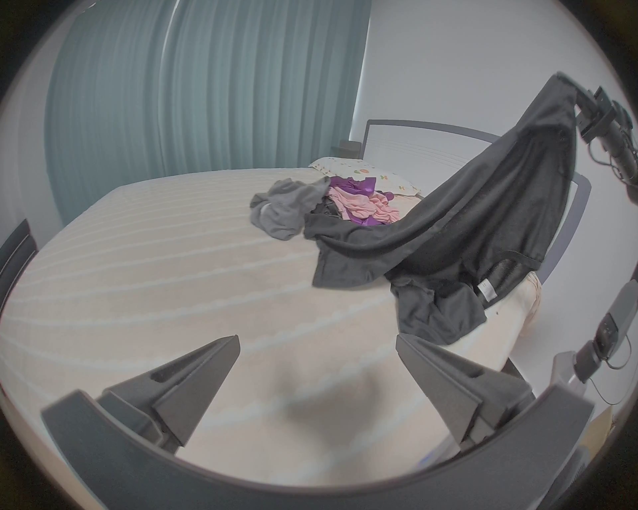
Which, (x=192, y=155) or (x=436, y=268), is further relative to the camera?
(x=192, y=155)

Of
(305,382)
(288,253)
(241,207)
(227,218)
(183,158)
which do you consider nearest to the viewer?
(305,382)

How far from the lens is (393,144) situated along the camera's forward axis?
990 millimetres

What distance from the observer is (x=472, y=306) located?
0.20 metres

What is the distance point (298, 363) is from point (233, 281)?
17.2 cm

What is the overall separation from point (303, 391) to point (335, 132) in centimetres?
188.6

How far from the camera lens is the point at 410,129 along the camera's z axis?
0.84 metres

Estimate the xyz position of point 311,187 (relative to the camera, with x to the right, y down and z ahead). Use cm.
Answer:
(-1.9, -17.3, 42.5)

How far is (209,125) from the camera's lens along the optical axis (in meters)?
1.01

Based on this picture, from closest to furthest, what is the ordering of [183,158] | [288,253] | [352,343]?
[352,343]
[288,253]
[183,158]

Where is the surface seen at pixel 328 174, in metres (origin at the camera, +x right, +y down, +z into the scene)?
(0.063, -0.508, 1.020)

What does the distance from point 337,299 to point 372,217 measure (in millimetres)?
341

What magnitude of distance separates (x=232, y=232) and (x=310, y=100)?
1511 millimetres

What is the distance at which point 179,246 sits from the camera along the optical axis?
32.4 centimetres

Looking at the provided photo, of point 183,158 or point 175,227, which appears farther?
point 183,158

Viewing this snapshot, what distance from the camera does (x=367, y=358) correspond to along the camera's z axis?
0.20 m

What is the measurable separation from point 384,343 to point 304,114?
1.72 m

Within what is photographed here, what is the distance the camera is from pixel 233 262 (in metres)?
0.31

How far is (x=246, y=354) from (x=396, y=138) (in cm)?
132.8

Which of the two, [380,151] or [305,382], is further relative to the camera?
[380,151]

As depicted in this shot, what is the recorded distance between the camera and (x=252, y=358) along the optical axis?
181 mm

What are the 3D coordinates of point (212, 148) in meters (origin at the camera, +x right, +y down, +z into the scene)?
(-0.871, -0.875, 1.136)

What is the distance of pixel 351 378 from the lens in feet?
0.58
